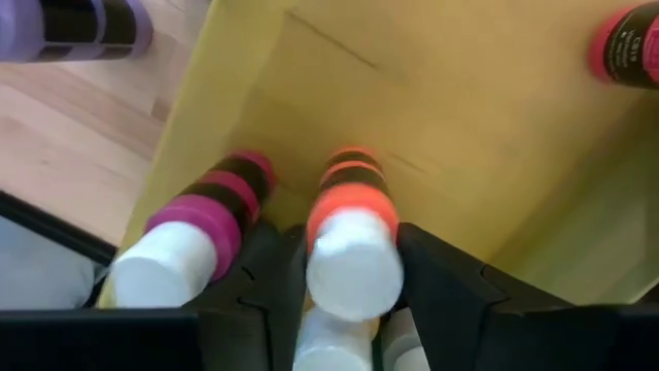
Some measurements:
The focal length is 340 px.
Input: side-to-side offset of the white cap at (163, 269) from fingertips
Reply in plain English.
Output: I'd say 5.9 cm left.
Input: My hand camera: how far up or down to the white cap at (163, 269) from my aim? Reply in plain English.
Output: You need 0.3 cm down.
